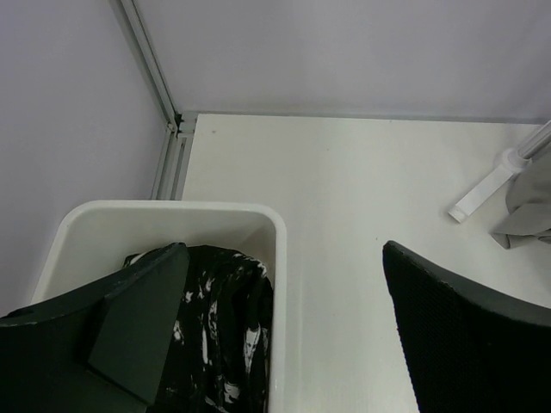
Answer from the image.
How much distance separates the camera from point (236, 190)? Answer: Estimated at 62.1 centimetres.
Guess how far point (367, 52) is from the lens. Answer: I'd say 58.6 centimetres.
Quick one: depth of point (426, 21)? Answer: It's about 53.3 centimetres away.
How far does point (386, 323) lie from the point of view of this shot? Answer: It's roughly 50.8 centimetres from the lens.
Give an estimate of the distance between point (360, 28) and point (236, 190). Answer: It comes to 34.6 centimetres.
